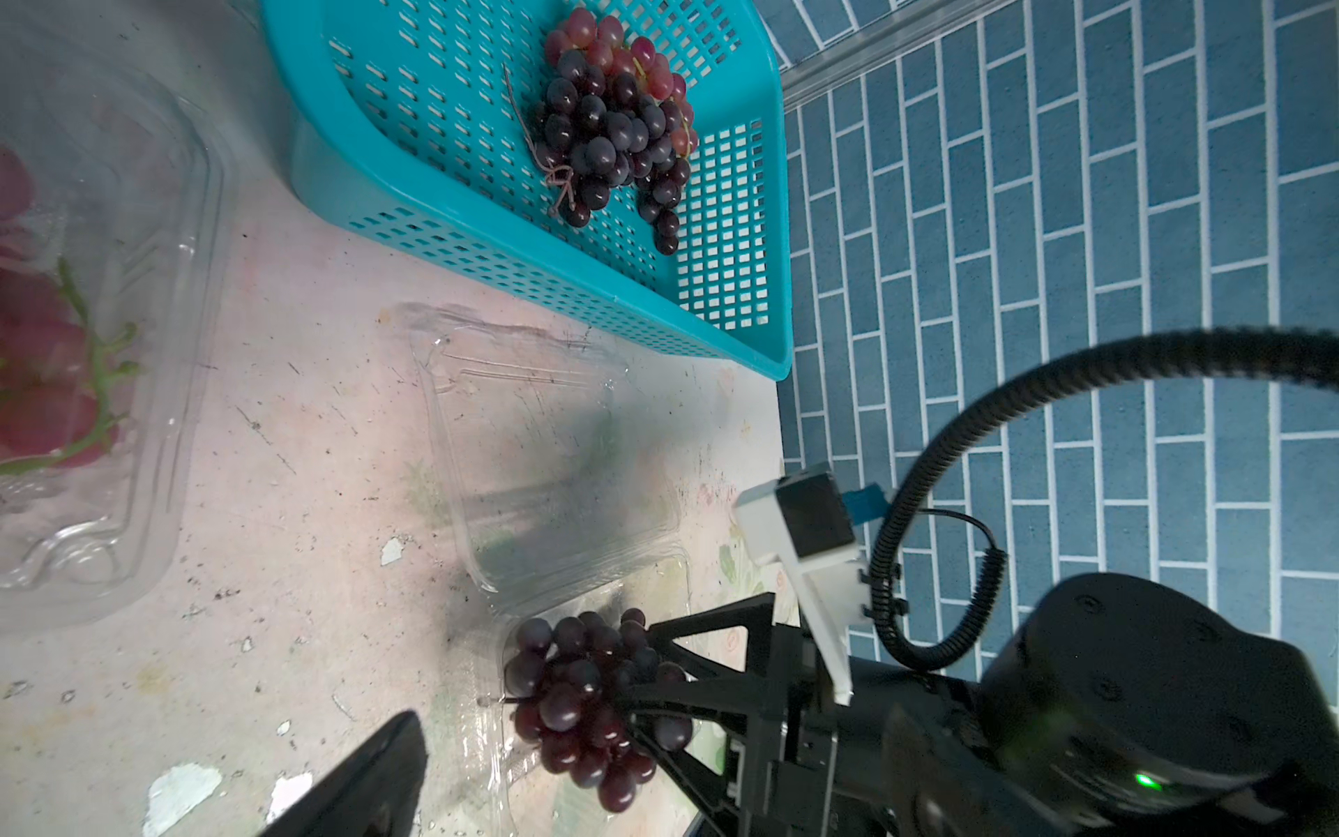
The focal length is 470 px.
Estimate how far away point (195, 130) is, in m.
0.176
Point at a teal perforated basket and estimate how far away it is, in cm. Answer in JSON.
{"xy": [411, 158], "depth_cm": 13.3}
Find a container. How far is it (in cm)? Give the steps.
Position in the image: (118, 152)
Endpoints: (112, 65), (112, 609)
Apparent size = 609 - 65 = 544 px
Actual size ≈ 17.2 cm
Depth = focal length × actual size / apparent size = 470 × 17.2 / 544 = 14.9 cm
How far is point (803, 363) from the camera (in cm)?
69.8
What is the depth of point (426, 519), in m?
0.239
